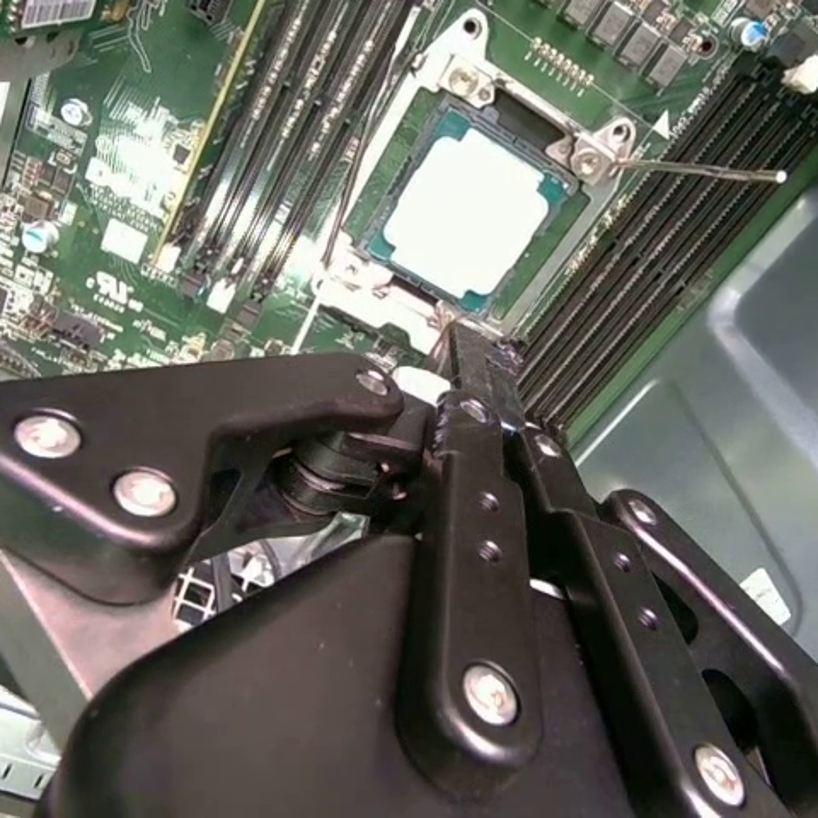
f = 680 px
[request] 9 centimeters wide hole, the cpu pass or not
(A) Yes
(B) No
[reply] A
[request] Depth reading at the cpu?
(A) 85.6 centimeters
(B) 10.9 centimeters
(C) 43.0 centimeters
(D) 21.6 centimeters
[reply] D
